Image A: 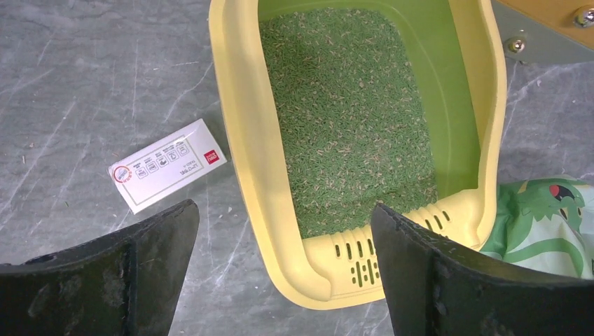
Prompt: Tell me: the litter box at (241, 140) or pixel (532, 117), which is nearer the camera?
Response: Should be the litter box at (241, 140).

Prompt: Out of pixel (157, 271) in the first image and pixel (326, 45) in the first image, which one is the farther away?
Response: It would be pixel (326, 45) in the first image.

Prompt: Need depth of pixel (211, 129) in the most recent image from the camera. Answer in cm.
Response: I'd estimate 35.9 centimetres.

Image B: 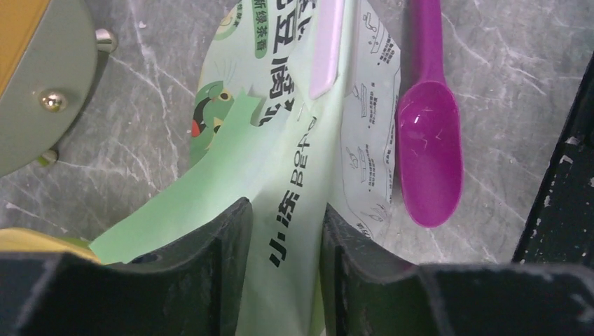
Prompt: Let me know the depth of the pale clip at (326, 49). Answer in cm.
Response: The depth is 13.7 centimetres.

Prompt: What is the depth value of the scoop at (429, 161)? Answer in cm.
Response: It's roughly 25.9 centimetres from the lens.

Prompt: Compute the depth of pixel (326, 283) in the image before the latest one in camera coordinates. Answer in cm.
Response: That's 28.5 centimetres.

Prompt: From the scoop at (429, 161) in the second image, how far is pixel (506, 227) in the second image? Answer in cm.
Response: ~10.2 centimetres

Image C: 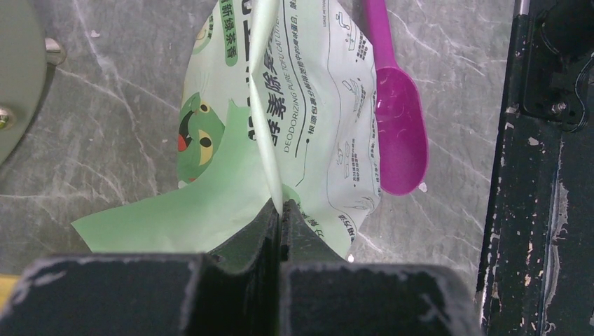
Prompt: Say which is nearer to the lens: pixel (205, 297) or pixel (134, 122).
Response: Pixel (205, 297), I think.

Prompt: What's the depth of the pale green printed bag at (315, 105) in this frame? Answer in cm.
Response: Roughly 16.7 centimetres from the viewpoint.

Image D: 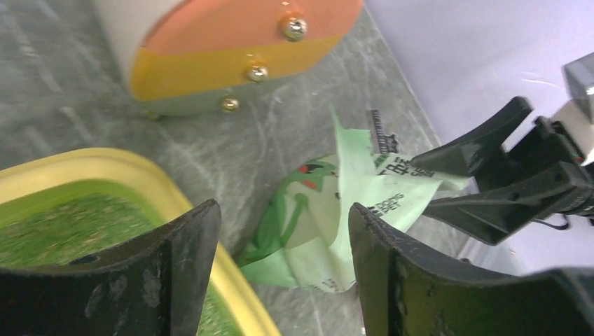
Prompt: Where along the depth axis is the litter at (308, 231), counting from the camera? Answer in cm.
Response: The litter at (308, 231) sits about 32.6 centimetres away.

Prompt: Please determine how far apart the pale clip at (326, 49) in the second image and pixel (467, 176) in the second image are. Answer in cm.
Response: It comes to 21.8 centimetres.

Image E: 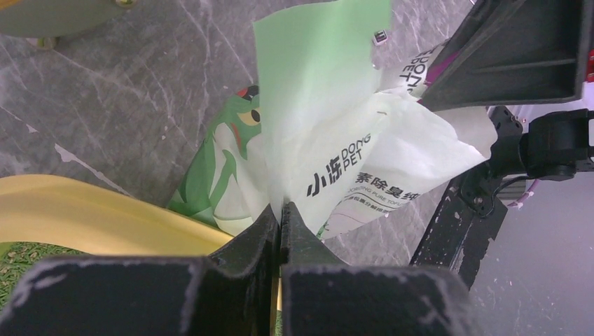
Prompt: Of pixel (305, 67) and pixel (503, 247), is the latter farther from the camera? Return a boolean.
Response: true

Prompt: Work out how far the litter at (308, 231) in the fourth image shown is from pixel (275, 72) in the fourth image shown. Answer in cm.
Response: Close to 18.5 centimetres.

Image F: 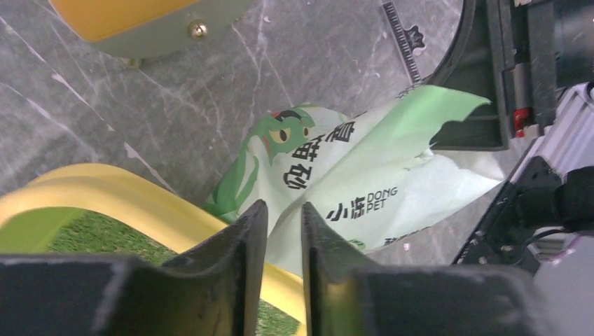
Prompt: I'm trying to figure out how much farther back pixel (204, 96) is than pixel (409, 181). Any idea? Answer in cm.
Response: Estimated 17.9 centimetres.

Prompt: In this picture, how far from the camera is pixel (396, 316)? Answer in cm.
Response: It's roughly 3.1 centimetres from the lens.

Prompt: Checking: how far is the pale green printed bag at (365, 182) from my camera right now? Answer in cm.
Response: It's about 18.8 centimetres away.

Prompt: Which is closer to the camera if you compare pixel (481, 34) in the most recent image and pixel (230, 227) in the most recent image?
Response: Pixel (230, 227) in the most recent image, it seems.

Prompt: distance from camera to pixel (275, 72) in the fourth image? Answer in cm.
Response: The depth is 35.0 centimetres.

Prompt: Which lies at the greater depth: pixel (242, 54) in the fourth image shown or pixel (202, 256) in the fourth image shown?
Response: Pixel (242, 54) in the fourth image shown is further away.

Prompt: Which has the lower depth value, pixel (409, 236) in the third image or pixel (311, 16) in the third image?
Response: That's pixel (311, 16) in the third image.

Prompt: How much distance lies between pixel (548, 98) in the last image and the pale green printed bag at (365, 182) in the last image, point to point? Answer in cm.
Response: Roughly 11.1 centimetres in a straight line.

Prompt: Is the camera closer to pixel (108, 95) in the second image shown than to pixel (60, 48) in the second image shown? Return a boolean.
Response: false

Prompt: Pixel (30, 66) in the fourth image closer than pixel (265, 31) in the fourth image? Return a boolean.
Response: false

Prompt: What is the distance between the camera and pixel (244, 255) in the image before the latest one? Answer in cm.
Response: Depth: 8.1 centimetres.

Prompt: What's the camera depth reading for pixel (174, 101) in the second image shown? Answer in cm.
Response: I'd say 33.9 centimetres.

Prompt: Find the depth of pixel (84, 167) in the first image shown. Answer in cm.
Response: That's 32.9 centimetres.

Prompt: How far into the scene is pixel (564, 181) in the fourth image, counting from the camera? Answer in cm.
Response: About 22.6 centimetres from the camera.

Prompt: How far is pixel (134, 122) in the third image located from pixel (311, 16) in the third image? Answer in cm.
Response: Estimated: 22.2 centimetres.

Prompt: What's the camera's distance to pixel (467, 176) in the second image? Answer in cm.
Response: The depth is 28.5 centimetres.

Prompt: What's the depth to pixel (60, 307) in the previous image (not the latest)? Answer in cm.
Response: Somewhere near 3.1 centimetres.

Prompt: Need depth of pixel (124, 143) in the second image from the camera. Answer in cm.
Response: Pixel (124, 143) in the second image sits about 34.8 centimetres away.

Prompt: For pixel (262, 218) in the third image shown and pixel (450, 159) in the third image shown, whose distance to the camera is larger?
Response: Pixel (450, 159) in the third image shown is the farther one.

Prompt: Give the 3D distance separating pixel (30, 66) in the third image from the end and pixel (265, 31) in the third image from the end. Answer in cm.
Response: I get 26.9 centimetres.

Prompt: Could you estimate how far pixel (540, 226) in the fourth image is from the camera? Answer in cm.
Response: The depth is 69.2 centimetres.

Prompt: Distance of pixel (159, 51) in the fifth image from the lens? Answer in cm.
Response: The depth is 34.0 centimetres.

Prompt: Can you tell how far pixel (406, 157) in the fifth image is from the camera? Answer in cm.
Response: 19.9 centimetres or so.

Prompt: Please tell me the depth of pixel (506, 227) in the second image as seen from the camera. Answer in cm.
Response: I'd say 27.7 centimetres.

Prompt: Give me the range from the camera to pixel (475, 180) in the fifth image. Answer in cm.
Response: It's roughly 48.6 centimetres from the lens.

